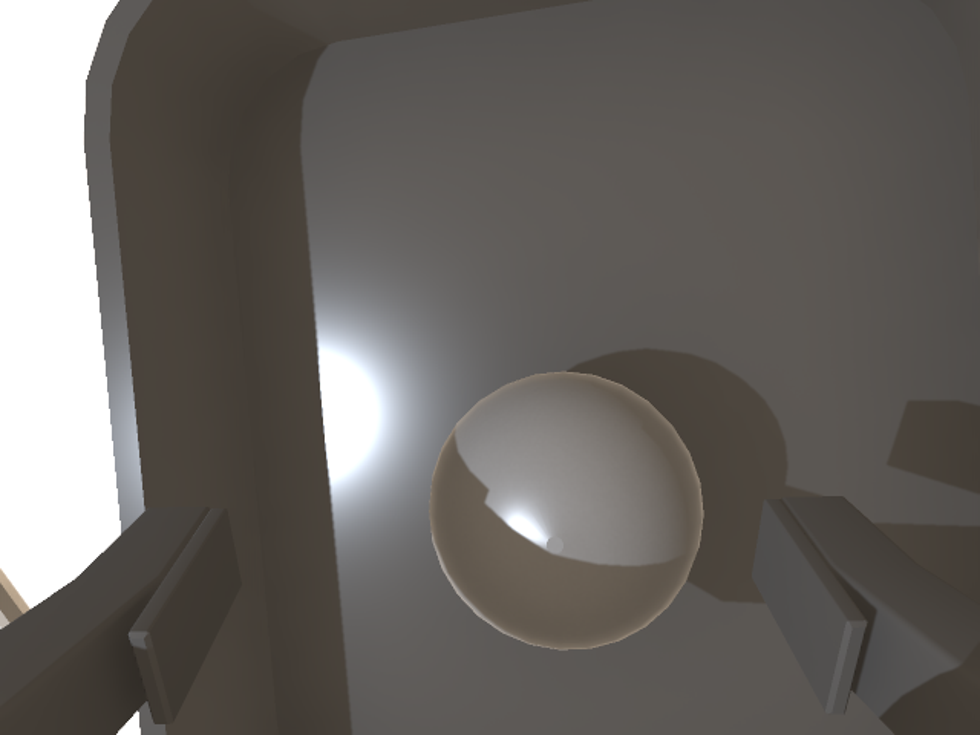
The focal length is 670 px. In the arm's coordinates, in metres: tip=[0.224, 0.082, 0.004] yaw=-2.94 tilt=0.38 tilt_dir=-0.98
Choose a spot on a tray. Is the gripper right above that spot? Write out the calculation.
Tray: at (496, 247)
Spot straight below the gripper: (510, 513)
Offset right in the image ≈ -0.009 m
Offset up in the image ≈ 0.055 m
Image right, in the arm's axes = (cos(yaw), sin(yaw)) = (cos(-2.94), sin(-2.94)) = (-0.980, -0.200)
Image up, in the arm's axes = (-sin(yaw), cos(yaw)) = (0.200, -0.980)
Move = offset right × image right + offset up × image up = -0.009 × (-0.980, -0.200) + 0.055 × (0.200, -0.980) = (0.020, -0.052) m
New position = tip + move = (0.224, 0.082) + (0.020, -0.052) = (0.244, 0.030) m
Distance to move = √(0.020² + (-0.052)²) = 0.056 m
Lined up (within 0.02 m)? 0.056 ≥ 0.02, so no
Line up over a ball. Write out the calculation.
Ball: at (565, 510)
Spot straight below the gripper: (510, 513)
Offset right in the image ≈ 0.010 m
Offset up in the image ≈ 0.001 m
Image right, in the arm's axes = (cos(yaw), sin(yaw)) = (cos(-2.94), sin(-2.94)) = (-0.980, -0.200)
Image up, in the arm's axes = (-sin(yaw), cos(yaw)) = (0.200, -0.980)
Move = offset right × image right + offset up × image up = 0.010 × (-0.980, -0.200) + 0.001 × (0.200, -0.980) = (-0.010, -0.003) m
New position = tip + move = (0.224, 0.082) + (-0.010, -0.003) = (0.214, 0.079) m
Distance to move = √((-0.010)² + (-0.003)²) = 0.010 m
Lined up before moving (within 0.02 m)? 0.010 < 0.02, so yes
